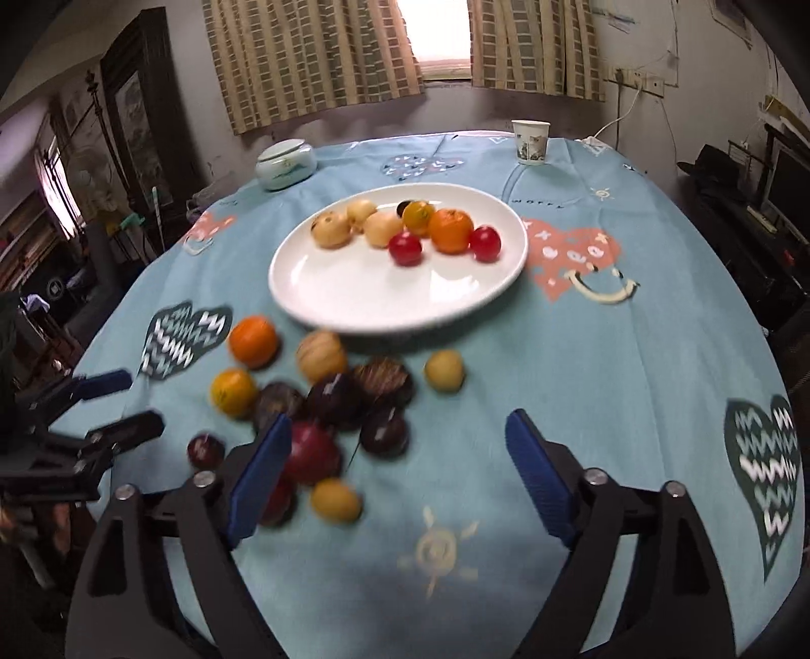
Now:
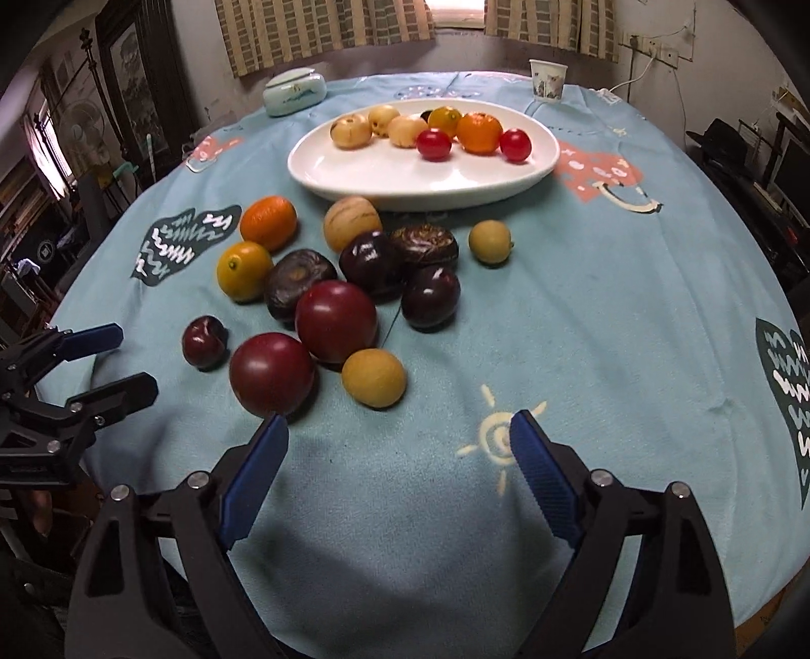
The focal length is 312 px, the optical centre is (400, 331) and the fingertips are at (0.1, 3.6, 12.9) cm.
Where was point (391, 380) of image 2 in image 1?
[348, 508]
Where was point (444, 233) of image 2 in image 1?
[399, 370]
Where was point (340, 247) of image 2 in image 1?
[311, 380]
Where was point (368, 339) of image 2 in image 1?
[331, 471]
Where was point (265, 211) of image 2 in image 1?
[249, 334]
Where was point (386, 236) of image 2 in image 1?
[347, 375]
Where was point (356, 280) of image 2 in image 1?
[322, 417]
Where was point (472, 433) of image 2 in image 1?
[411, 546]
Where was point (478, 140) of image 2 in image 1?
[448, 241]
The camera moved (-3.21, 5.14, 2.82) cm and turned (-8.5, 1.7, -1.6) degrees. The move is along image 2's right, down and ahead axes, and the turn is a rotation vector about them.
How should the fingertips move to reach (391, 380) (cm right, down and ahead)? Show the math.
Same point in image 1: (348, 508)
Lens distortion: too large to triangulate
Depth by eye ≈ 12.9 cm
Right of the camera = (x - centre x) × depth / focal length = (391 - 400) × 12.9 / 312 = -0.4 cm
Down from the camera = (y - centre y) × depth / focal length = (380 - 331) × 12.9 / 312 = 2.0 cm
From the fingertips = (right, down, depth) - fingertips = (-0.4, 2.0, 12.9) - (0.1, 3.6, 12.9) = (-0.5, -1.6, 0.0) cm
Is that point where the fingertips would close? maybe
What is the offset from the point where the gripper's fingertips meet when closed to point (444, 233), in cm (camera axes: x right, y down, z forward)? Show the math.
Same point in image 1: (399, 370)
Lens distortion: small
Corrected for the turn = (399, 370) rotated by (8.5, -1.7, 1.6) degrees = (389, 323)
Parallax in y = 323 - 233 = 90 px
Pixels from centre = 323 - 331 = -8 px
Depth = (focal length × move down - pixels from centre × move ahead) / parallax = (312 × 5.14 - (-8) × 2.82) / 90 = (1603.68 - (-22.56)) / 90 = 1626.24 / 90 = 18.1 cm
Right of the camera ≈ 2.6 cm
Down from the camera ≈ -5.9 cm
From the fingertips = (right, down, depth) - fingertips = (2.6, -5.9, 18.1) - (0.1, 3.6, 12.9) = (2.5, -9.5, 5.2) cm
Is that point where the fingertips would close? no
